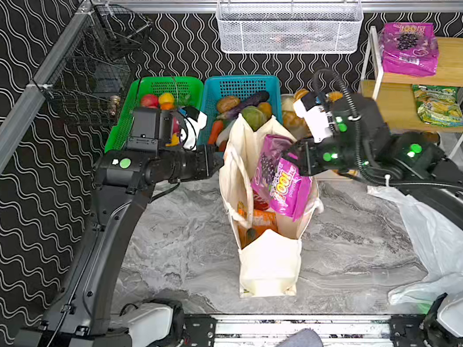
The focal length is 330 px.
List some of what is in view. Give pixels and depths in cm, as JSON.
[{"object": "purple eggplant", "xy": [262, 96], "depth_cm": 116.0}]
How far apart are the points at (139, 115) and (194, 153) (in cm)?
13.7
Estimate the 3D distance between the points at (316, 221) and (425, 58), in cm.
51.7
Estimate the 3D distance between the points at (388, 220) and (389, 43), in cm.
49.1
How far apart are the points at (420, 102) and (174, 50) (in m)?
0.81
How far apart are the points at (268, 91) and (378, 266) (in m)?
0.67
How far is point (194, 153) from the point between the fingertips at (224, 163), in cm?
10.2
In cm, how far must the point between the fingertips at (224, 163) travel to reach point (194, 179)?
10.3
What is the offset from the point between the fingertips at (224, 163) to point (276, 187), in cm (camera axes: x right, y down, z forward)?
11.5, 4.4, -5.2
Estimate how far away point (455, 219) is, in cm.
45.6
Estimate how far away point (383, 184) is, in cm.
46.7
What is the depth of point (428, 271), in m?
0.84
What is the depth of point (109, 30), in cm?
102.3
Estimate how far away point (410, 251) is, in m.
0.89
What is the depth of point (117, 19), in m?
1.01
